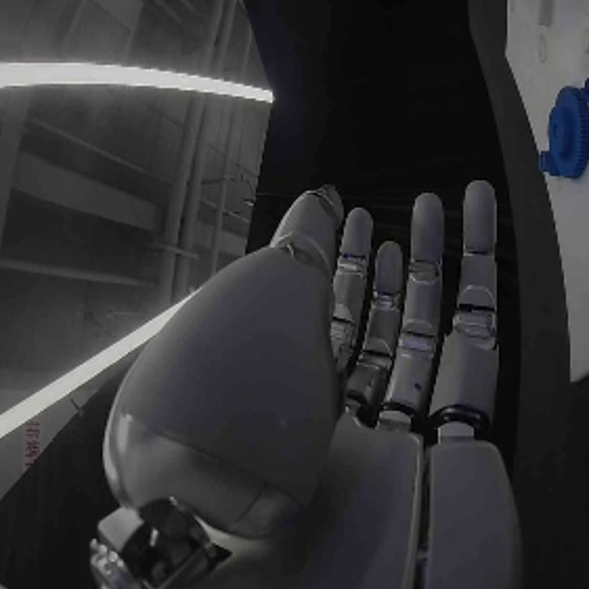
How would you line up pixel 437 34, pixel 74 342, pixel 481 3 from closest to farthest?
1. pixel 481 3
2. pixel 437 34
3. pixel 74 342

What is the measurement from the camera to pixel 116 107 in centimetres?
177.6

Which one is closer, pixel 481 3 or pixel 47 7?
pixel 481 3

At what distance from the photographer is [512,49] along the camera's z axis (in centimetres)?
22.8

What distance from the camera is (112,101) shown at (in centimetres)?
173.4

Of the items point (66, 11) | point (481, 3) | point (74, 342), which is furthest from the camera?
point (74, 342)

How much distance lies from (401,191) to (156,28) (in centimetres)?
253.1

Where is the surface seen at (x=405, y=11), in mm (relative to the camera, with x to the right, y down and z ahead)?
(516, -965, 944)

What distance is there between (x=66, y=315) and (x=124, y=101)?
1.486 meters

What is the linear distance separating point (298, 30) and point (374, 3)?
17.65 inches

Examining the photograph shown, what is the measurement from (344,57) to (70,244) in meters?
2.127

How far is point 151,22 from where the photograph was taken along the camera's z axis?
6.273 feet

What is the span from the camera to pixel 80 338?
6.503 feet

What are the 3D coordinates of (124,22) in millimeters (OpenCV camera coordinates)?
(-1452, -1828, 1688)

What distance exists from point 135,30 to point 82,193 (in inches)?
53.32

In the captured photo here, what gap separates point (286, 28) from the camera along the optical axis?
1.259m

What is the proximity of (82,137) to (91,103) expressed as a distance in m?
0.222

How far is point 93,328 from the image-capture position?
2034 millimetres

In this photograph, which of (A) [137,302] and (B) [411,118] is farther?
(A) [137,302]

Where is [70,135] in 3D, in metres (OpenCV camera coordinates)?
(-1.615, -0.864, 1.511)

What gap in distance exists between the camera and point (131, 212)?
1912 millimetres

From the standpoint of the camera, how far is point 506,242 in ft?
2.547

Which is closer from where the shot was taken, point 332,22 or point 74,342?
point 332,22
